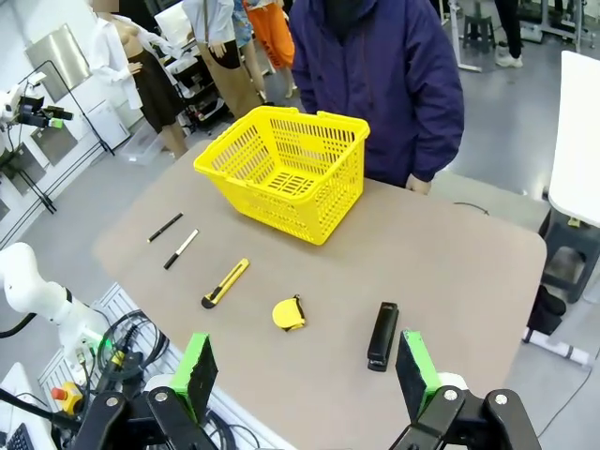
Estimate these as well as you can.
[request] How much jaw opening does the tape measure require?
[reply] About 5.8 cm.
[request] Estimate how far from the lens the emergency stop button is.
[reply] About 73.5 cm.
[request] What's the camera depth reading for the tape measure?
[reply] About 63.6 cm.
